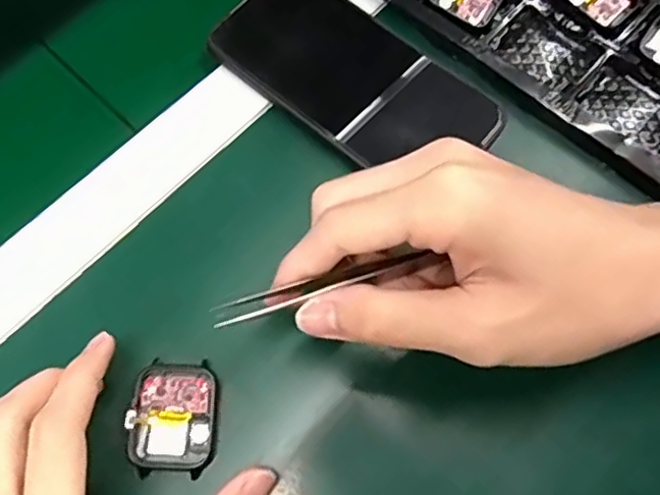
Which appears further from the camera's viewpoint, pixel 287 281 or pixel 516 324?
pixel 287 281

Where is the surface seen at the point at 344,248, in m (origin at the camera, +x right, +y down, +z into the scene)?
(0.005, -0.001, 0.240)

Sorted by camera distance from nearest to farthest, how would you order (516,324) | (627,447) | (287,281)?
(516,324) < (287,281) < (627,447)

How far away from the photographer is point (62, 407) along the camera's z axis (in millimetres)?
248

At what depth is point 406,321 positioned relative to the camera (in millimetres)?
236

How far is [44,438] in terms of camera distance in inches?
9.47

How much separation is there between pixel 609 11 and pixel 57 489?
14.53 inches

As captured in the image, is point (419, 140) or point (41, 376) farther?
point (419, 140)

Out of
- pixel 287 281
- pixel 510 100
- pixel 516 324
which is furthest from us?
pixel 510 100

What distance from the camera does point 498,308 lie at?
227 mm

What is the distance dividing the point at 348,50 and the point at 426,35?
4.9 cm

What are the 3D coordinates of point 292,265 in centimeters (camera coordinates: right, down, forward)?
(-1.5, 0.6, 25.4)

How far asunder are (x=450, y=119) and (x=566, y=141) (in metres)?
0.064

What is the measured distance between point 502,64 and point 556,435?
0.195m

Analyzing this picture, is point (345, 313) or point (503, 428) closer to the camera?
point (345, 313)

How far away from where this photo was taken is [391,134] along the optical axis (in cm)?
34.4

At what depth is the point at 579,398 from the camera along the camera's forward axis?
0.331m

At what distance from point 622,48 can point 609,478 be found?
0.736 ft

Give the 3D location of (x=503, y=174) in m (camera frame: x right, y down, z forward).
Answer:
(0.062, -0.027, 0.231)

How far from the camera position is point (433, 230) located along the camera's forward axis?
22.6cm

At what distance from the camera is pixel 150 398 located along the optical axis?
29.5 cm

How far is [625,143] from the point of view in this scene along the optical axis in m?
0.338

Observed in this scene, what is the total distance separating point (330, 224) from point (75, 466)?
0.421ft
